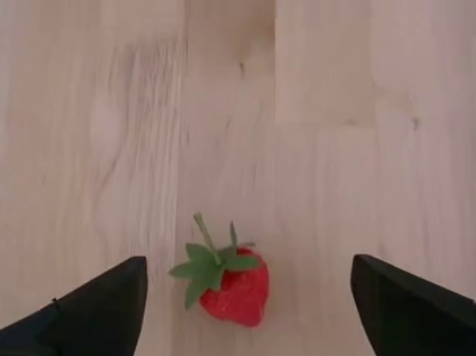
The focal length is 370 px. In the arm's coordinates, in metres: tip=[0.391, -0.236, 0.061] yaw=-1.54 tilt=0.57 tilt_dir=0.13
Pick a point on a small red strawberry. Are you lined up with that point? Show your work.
Small red strawberry: pixel (234, 289)
Going straight down, the gripper lands at: (246, 272)
Error right in the image ≈ -0.004 m
Error up in the image ≈ -0.006 m
Image right, in the arm's axes = (cos(yaw), sin(yaw)) = (cos(-1.54), sin(-1.54)) = (0.031, -1.000)
Image up, in the arm's axes = (-sin(yaw), cos(yaw)) = (1.000, 0.031)
Move = error right × image right + error up × image up = -0.004 × (0.031, -1.000) + (-0.006) × (1.000, 0.031) = (-0.006, 0.004) m
Goal = tip + move = (0.391, -0.236) + (-0.006, 0.004) = (0.385, -0.232) m
Length of the move = √((-0.006)² + 0.004²) = 0.007 m
Lined up (within 0.02 m)? 0.007 < 0.02, so yes
